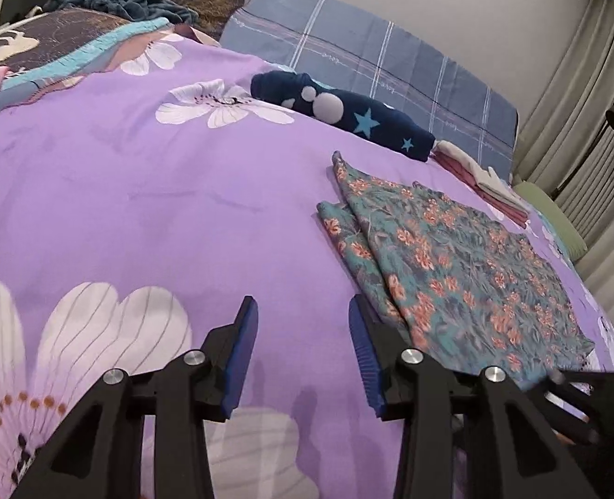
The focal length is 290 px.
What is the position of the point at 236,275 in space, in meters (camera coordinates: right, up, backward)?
(-0.042, -0.016, -0.166)

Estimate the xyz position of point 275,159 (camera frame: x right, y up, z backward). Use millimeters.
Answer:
(-33, 91, -281)

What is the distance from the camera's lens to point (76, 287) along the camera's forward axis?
12.2cm

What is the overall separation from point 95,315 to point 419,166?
501 mm

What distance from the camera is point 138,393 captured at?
63mm

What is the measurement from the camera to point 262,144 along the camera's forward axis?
0.297 metres

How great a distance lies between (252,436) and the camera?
0.351ft

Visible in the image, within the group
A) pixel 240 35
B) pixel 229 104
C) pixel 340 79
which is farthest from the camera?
pixel 340 79

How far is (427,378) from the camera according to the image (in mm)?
67

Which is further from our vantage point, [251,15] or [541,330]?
[251,15]

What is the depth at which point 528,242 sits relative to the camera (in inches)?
17.47

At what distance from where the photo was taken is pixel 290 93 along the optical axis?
48.7 centimetres

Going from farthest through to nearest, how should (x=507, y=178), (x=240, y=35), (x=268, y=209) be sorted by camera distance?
(x=507, y=178)
(x=240, y=35)
(x=268, y=209)

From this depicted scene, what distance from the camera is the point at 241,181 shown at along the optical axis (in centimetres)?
23.2

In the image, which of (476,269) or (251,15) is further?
(251,15)

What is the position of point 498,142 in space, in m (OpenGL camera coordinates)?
(0.971, 0.520, -1.130)

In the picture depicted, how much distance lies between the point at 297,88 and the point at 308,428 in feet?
1.754

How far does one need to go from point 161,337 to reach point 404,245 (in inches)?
7.61

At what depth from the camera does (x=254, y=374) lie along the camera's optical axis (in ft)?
0.425

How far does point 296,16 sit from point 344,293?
42.53 inches

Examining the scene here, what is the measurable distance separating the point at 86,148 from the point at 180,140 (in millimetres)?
105

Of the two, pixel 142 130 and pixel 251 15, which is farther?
pixel 251 15

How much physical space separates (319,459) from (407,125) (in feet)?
1.841
